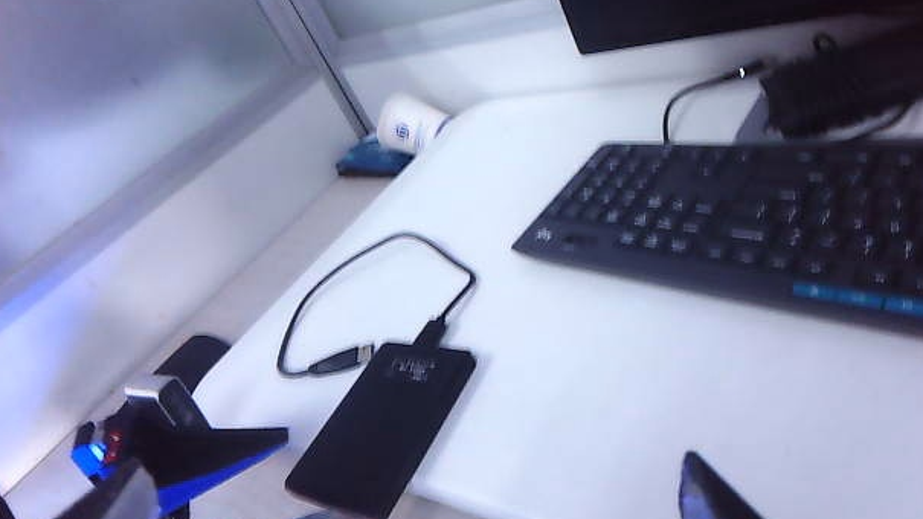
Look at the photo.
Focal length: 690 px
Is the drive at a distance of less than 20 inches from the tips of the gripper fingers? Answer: Yes
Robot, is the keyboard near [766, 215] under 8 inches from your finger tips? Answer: No
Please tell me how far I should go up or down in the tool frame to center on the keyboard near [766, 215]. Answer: 5.9 inches down
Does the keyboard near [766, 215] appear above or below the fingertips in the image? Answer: Above
